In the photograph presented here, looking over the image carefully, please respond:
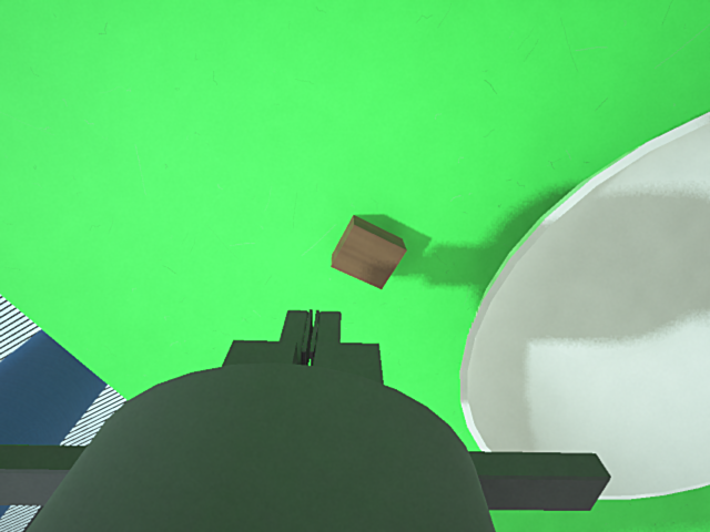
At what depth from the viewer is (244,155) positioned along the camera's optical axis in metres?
0.14

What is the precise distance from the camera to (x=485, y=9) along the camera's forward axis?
0.12 meters

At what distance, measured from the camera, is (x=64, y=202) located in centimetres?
14.6

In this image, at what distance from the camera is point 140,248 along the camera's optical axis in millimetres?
156

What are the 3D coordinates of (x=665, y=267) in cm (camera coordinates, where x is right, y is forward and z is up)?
(14.5, 16.4, -0.1)

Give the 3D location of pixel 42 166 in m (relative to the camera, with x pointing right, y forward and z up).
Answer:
(-0.124, 0.139, 0.039)

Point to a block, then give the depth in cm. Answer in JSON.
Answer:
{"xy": [367, 253], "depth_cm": 14.6}

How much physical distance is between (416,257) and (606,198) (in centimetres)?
7.9

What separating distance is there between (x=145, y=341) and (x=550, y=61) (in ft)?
0.71

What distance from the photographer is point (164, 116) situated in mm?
132

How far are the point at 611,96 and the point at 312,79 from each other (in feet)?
0.38

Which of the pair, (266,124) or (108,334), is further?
(108,334)

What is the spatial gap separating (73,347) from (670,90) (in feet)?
0.95

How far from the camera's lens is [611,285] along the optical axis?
0.17 meters

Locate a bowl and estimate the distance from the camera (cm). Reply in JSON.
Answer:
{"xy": [606, 325], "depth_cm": 17.8}

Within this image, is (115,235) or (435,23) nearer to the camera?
(435,23)

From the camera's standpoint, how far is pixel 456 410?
208 mm

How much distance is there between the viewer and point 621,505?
258mm

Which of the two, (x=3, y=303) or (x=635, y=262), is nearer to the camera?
(x=635, y=262)
